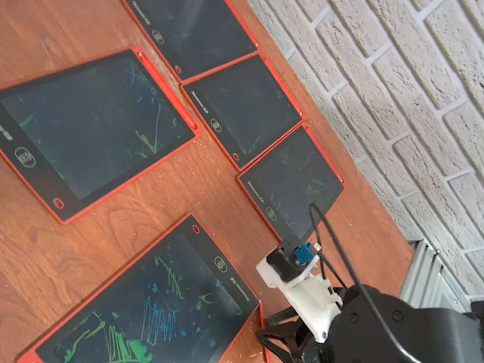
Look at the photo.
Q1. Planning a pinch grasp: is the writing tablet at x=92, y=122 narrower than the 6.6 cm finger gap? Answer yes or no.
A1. no

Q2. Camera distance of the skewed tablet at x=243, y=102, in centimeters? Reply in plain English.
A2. The skewed tablet at x=243, y=102 is at a depth of 47.3 cm.

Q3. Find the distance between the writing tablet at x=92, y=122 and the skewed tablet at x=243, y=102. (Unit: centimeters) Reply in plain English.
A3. In the real scene, the writing tablet at x=92, y=122 and the skewed tablet at x=243, y=102 are separated by 24.0 cm, point to point.

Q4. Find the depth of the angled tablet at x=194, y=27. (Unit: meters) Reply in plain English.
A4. In this image, the depth of the angled tablet at x=194, y=27 is roughly 0.467 m.

